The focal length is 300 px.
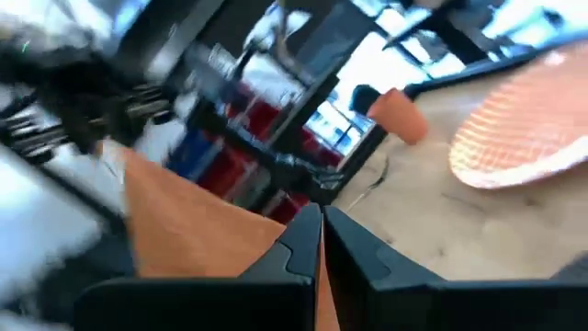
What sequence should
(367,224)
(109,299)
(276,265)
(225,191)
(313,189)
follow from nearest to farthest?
1. (109,299)
2. (276,265)
3. (367,224)
4. (313,189)
5. (225,191)

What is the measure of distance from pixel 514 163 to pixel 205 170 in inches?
65.64

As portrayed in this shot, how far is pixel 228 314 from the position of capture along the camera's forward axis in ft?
0.113

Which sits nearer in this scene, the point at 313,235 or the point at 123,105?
the point at 313,235

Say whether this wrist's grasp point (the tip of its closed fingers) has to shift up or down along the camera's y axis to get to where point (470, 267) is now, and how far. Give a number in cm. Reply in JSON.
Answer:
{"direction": "down", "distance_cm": 8.3}

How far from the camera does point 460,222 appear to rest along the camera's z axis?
13.74 inches

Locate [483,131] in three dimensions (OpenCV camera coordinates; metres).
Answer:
(0.266, -0.048, 0.417)

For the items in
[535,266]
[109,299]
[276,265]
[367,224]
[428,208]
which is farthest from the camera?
[367,224]

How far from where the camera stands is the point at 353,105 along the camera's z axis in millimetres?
2902

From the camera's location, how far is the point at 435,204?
1.339 ft

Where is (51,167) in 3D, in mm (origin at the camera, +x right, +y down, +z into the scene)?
(-540, 3, 655)

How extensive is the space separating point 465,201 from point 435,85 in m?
0.421

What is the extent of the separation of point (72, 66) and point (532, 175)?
20.31 inches

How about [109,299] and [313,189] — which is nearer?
[109,299]

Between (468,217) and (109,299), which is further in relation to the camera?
(468,217)

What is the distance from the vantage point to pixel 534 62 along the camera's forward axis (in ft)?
1.423

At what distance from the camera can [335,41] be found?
7.857 feet

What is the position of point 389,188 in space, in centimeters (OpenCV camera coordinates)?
(17.6, 4.1, 55.8)

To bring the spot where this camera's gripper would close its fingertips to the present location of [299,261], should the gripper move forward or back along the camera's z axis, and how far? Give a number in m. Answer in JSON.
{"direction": "back", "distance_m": 0.045}

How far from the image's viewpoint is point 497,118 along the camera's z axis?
41.4 centimetres

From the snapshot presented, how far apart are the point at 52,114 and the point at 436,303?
425 millimetres

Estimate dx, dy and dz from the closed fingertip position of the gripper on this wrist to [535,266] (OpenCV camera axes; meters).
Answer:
(0.191, 0.065, 0.138)

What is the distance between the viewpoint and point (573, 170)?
0.274 meters

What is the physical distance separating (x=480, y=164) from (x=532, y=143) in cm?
6.0

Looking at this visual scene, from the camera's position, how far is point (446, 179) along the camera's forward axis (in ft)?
1.405

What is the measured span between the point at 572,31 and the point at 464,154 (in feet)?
0.720

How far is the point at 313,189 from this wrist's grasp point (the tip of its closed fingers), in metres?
0.677
